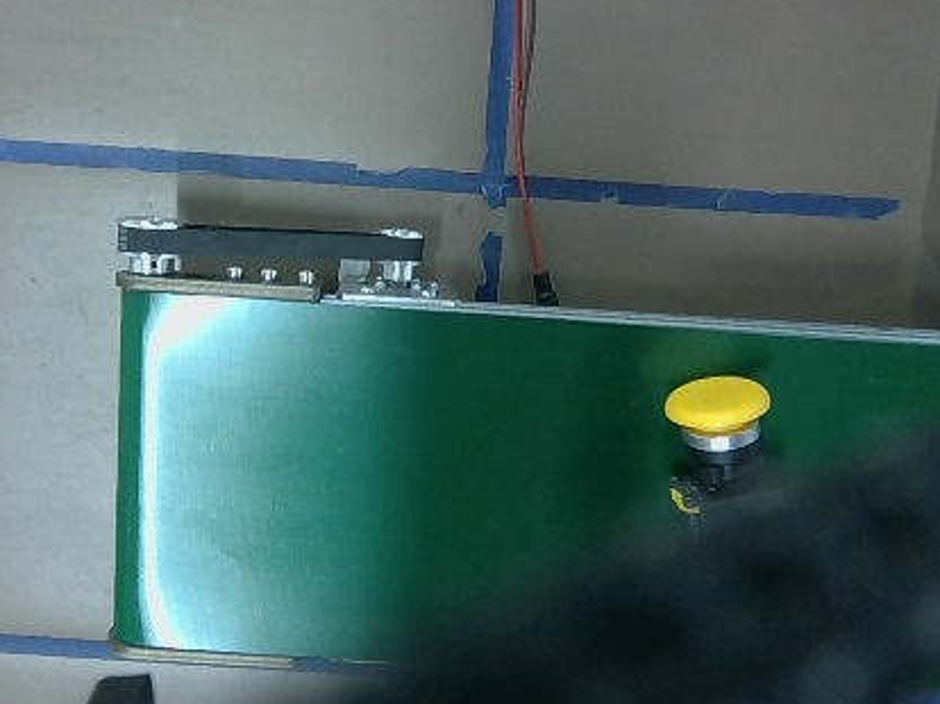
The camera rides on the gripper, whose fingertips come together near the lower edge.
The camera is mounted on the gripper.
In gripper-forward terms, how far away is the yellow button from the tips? I'd say 25.4 centimeters.
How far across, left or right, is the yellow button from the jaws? Best guess: 11.7 centimeters right.
